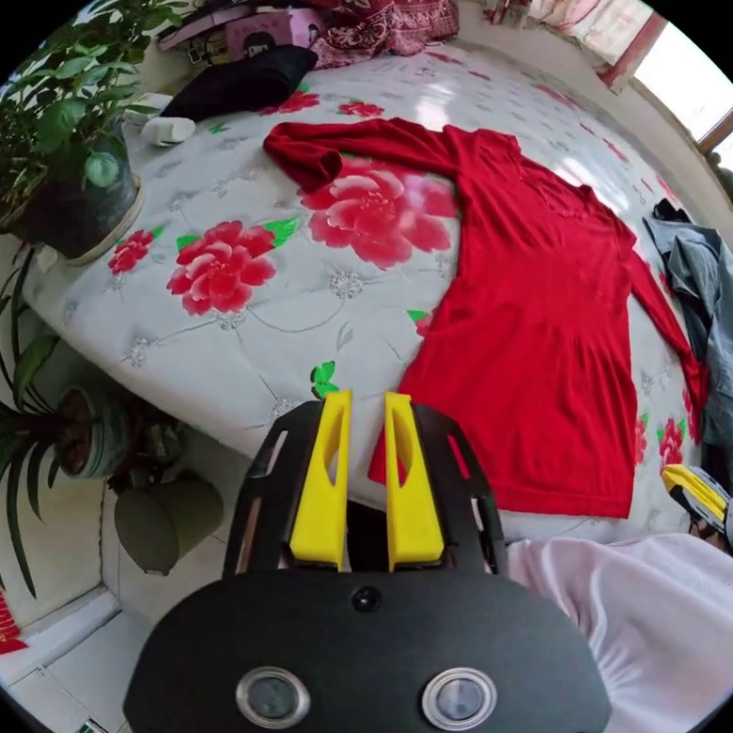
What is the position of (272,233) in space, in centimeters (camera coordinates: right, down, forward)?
(-11.0, -15.9, 28.4)

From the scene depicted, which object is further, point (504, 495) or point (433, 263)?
point (433, 263)

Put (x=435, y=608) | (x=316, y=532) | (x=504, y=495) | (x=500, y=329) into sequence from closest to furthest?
(x=435, y=608) < (x=316, y=532) < (x=504, y=495) < (x=500, y=329)

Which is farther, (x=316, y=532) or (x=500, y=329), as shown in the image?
(x=500, y=329)

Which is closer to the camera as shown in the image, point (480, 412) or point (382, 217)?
point (480, 412)

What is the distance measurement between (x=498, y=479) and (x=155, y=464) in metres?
1.240

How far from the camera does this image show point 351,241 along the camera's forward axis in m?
0.287

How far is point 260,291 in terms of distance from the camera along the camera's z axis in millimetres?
262

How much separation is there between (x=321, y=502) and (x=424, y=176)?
41.4 cm

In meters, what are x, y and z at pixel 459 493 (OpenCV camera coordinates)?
(0.028, 0.038, 0.071)

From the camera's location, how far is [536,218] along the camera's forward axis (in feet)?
1.057

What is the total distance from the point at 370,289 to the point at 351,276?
0.025 m

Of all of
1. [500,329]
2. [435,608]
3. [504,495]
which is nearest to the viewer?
[435,608]

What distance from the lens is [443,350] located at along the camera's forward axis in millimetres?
256

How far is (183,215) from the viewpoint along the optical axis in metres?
0.287

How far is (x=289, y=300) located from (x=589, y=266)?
44.5cm

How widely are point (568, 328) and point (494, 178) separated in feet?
0.873

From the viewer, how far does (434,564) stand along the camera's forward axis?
0.055 meters

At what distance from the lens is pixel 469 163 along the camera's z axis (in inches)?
12.99

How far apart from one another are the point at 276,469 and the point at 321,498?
0.019 meters

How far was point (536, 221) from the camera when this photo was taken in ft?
1.051

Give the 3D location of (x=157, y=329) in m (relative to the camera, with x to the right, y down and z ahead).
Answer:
(-0.232, -0.047, 0.241)

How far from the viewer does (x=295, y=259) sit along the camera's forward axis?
0.276 meters
